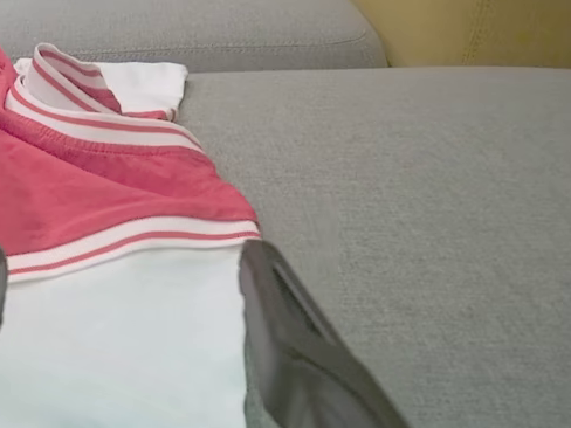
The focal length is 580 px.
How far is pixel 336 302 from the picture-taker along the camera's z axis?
23.6 cm

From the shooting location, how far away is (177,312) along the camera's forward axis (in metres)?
0.210

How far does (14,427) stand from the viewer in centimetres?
16.6

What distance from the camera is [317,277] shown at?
9.65 inches

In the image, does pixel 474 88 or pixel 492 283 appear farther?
pixel 474 88

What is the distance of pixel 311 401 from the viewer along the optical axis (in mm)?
81

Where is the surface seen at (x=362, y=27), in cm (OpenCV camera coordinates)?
(8.3, -21.3, 71.0)

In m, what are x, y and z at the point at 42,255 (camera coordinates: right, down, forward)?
(-0.097, 0.017, 0.221)

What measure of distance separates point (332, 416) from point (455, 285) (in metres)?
0.185

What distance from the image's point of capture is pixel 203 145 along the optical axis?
0.327m

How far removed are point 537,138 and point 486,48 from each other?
29.2 centimetres

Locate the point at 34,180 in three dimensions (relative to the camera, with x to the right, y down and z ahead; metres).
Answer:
(-0.112, -0.016, 0.246)

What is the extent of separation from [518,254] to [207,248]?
13.0 cm

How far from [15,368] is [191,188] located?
120 millimetres

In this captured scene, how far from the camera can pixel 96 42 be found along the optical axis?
2.042 feet

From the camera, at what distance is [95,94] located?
0.299 metres

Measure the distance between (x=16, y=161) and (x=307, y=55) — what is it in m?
0.465

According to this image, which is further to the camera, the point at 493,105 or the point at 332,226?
the point at 493,105

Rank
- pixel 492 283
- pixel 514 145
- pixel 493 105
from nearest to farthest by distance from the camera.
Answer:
1. pixel 492 283
2. pixel 514 145
3. pixel 493 105

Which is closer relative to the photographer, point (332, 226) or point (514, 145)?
point (332, 226)

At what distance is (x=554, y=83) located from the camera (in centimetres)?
47.5

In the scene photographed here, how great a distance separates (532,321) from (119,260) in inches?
6.09

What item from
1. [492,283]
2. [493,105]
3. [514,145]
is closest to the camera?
[492,283]
